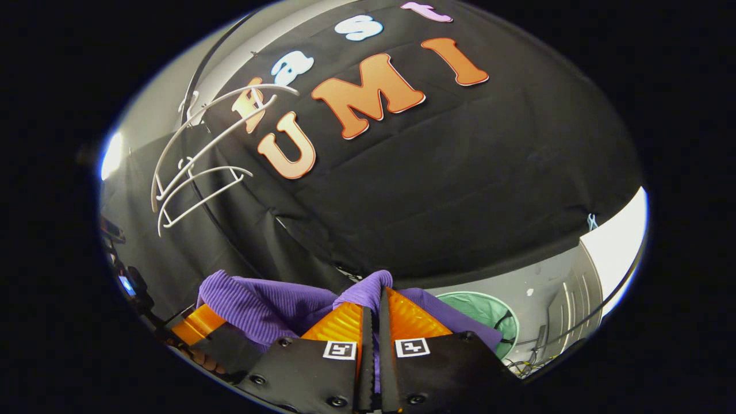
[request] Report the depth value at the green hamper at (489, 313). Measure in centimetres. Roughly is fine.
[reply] 45 centimetres, roughly.
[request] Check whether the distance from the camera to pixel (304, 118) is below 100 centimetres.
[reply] Yes.
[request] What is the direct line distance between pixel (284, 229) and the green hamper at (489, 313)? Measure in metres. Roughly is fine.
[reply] 1.13 metres
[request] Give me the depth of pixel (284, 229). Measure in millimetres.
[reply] 1016 millimetres.
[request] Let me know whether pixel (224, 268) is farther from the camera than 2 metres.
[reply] No.
